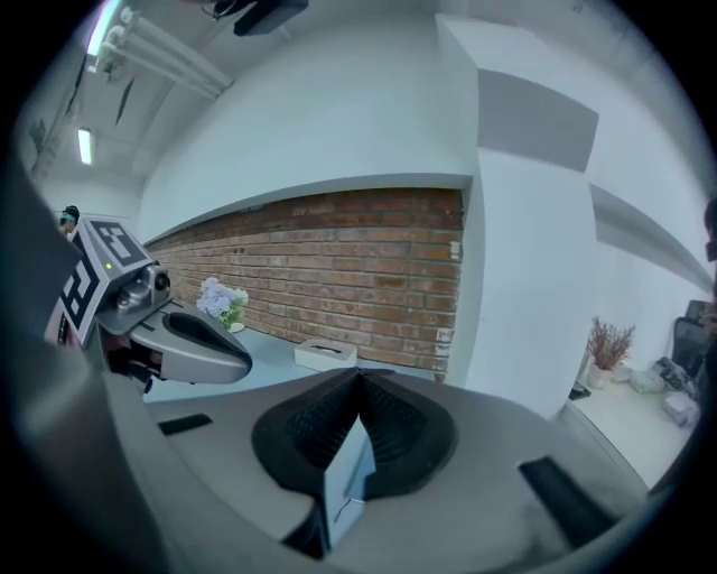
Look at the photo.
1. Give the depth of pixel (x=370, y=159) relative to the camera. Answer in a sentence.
The estimated depth of pixel (x=370, y=159) from the camera is 18.0 inches.
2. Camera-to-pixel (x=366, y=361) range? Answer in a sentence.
The distance between the camera and pixel (x=366, y=361) comes out to 25.3 inches.
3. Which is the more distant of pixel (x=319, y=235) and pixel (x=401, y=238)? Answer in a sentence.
Between pixel (x=319, y=235) and pixel (x=401, y=238), the object deeper in the scene is pixel (x=319, y=235).
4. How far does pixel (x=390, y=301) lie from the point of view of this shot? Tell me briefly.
Measured from the camera, pixel (x=390, y=301) is 24.2 inches away.
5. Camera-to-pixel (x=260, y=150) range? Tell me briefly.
The depth of pixel (x=260, y=150) is 23.0 inches.
